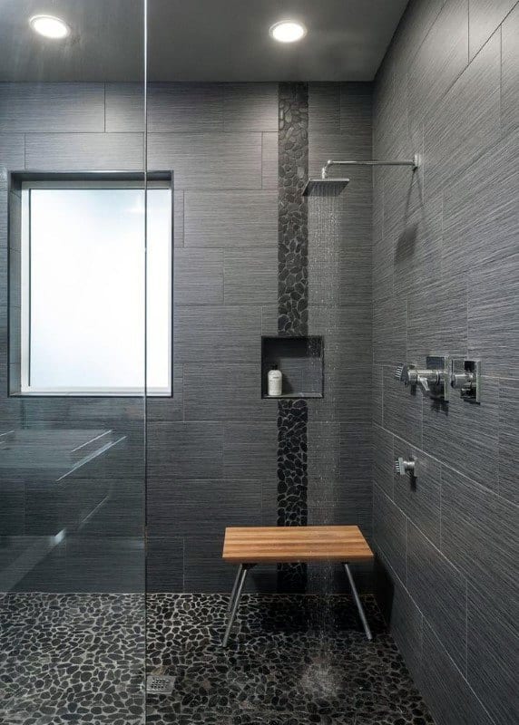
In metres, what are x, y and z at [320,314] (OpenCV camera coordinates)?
(0.33, -0.26, 2.73)

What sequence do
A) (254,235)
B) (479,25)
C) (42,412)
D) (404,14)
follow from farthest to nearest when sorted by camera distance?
(254,235) → (404,14) → (479,25) → (42,412)

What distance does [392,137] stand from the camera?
2.33 metres

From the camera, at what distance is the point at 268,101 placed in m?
2.68

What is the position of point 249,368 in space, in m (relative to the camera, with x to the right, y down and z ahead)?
(-0.06, 0.03, 2.72)

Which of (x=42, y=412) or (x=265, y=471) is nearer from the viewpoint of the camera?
(x=42, y=412)

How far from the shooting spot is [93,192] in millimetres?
893

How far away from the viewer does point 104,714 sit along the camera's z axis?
948 millimetres

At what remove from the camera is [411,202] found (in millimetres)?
2088

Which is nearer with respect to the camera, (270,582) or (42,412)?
(42,412)

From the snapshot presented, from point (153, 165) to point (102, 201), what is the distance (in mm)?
1959

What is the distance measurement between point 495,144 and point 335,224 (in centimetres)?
138

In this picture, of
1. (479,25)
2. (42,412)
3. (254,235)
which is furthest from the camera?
(254,235)

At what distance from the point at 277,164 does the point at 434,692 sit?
245 centimetres

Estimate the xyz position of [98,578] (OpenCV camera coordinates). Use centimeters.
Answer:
(-30, 40, 94)

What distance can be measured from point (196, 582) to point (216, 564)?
0.14 meters

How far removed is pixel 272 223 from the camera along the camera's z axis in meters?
2.70

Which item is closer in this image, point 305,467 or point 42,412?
point 42,412

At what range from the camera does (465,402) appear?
156 cm

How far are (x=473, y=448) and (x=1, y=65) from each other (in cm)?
145

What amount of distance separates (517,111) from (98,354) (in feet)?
3.71

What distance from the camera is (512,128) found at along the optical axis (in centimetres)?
126

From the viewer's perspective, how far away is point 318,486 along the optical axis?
2.74 meters
